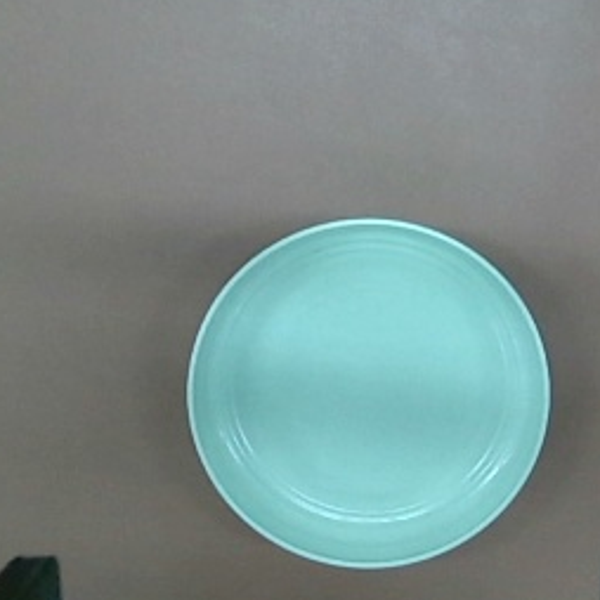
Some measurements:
<question>Find the true width of the green plate near <367, 390>.</question>
<answer>Around 7.8 in</answer>
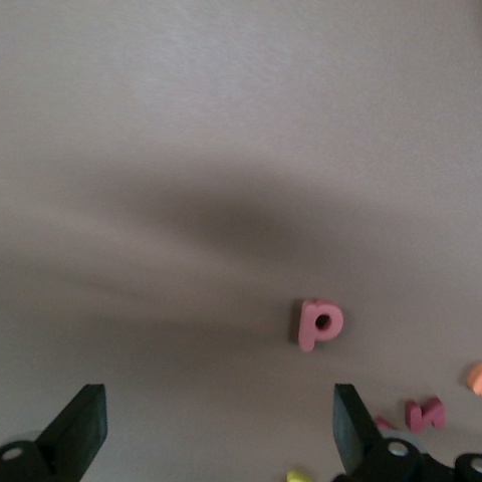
<question>Find the true width of the salmon-pink foam p-shaped letter near <320, 316>.</question>
<answer>Around 1.1 in</answer>
